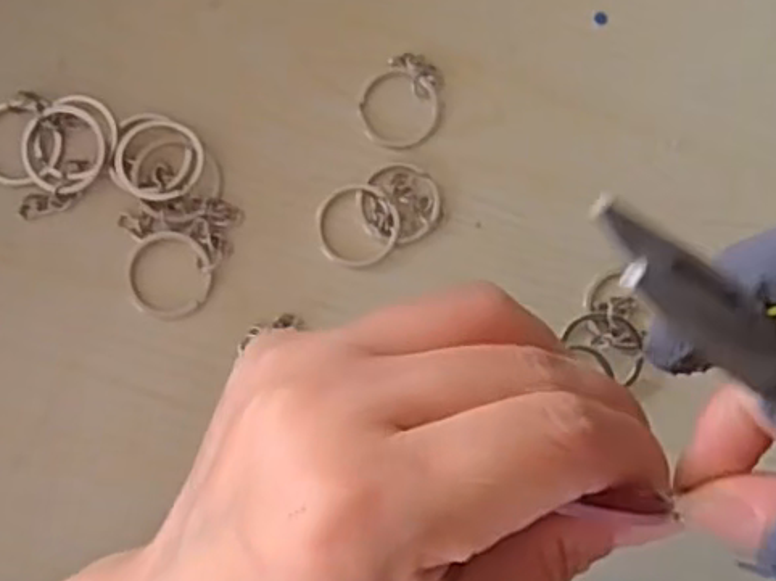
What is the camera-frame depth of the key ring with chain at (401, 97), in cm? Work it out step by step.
Opposite edges: (404, 53), (403, 154)
Physical span across the view ≈ 3.0 cm
Span in the image = sqrt((404 - 403)^2 + (154 - 53)^2) = 101 px
Focal length ≈ 930 px
Distance = focal length * physical span / span in the image = 930 * 3.0 / 101 = 27.6 cm
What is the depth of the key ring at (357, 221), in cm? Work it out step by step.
Opposite edges: (357, 185), (357, 270)
Physical span across the view ≈ 2.5 cm
Span in the image = 270 - 185 = 85 px
Distance = focal length * physical span / span in the image = 930 * 2.5 / 85 = 27.4 cm
